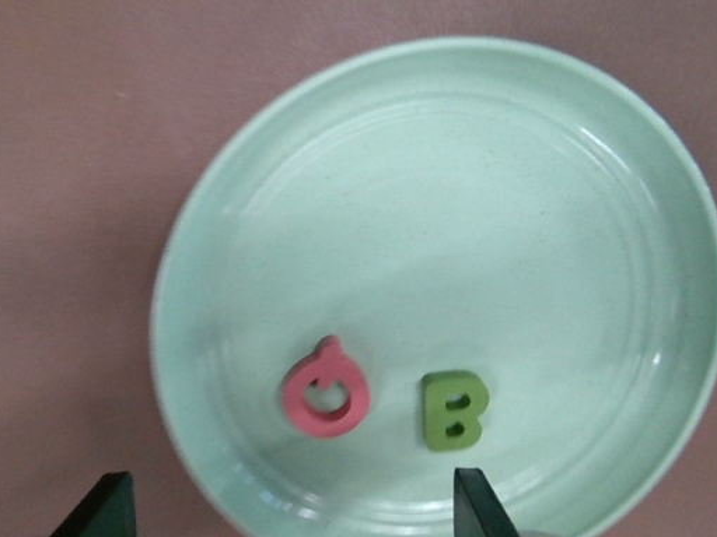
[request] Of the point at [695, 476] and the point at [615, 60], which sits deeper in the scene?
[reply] The point at [695, 476]
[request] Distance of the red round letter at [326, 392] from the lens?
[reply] 20.5cm
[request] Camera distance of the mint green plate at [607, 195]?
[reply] 19.9cm
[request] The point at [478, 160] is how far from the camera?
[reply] 19.3cm
